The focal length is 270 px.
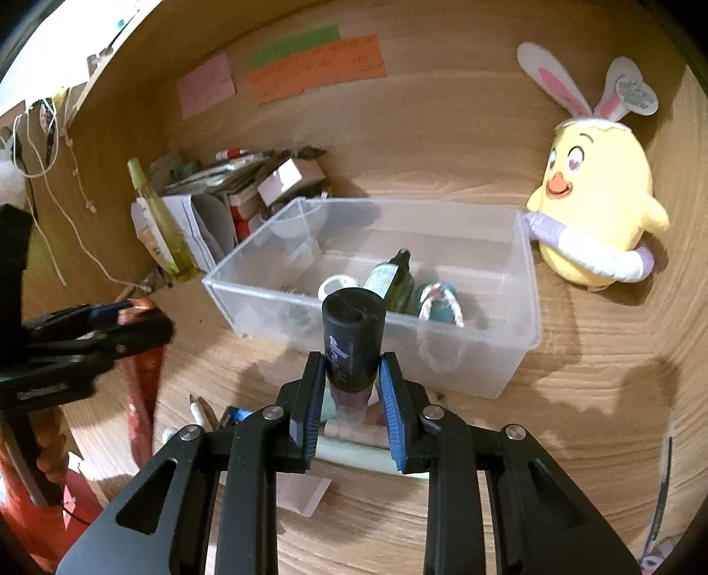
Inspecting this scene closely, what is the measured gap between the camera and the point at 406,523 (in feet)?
0.385

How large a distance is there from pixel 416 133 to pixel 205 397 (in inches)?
15.21

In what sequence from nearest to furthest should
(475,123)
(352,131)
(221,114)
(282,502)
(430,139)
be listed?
(282,502) → (475,123) → (430,139) → (352,131) → (221,114)

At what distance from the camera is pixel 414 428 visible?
0.232 ft

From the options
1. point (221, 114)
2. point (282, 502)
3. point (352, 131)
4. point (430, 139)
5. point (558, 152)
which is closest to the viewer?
point (282, 502)

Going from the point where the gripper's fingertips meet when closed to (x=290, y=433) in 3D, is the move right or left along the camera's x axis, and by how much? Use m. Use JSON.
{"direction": "left", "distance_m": 0.018}

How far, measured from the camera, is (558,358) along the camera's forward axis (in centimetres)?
17.4

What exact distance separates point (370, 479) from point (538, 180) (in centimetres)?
38.1

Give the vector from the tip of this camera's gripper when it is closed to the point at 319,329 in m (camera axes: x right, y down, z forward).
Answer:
(-0.023, -0.011, 0.065)

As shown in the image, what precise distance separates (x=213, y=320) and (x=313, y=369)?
0.821 feet

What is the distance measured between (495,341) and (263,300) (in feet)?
0.517

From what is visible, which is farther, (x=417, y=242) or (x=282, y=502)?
(x=417, y=242)

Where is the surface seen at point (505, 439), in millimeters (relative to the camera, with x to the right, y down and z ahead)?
(44, 42, 60)

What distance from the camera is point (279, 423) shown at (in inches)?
2.81

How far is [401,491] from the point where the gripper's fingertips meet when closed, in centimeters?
9.3

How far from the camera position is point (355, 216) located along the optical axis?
0.980ft

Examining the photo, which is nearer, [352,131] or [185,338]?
[185,338]

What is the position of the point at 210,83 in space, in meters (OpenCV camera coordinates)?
(-0.236, -0.358, 0.317)

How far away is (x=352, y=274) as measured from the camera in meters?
0.312

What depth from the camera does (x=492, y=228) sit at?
0.239 m

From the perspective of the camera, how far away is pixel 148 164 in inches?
15.57

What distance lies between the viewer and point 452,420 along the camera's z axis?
2.76 inches

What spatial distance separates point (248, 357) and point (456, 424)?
8.71 inches

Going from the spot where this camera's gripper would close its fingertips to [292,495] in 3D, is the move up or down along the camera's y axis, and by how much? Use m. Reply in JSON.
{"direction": "down", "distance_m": 0.086}

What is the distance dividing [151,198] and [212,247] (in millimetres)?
127

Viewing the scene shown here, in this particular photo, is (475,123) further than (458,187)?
No

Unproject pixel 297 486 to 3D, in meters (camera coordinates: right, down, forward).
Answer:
(-0.032, 0.117, 0.133)
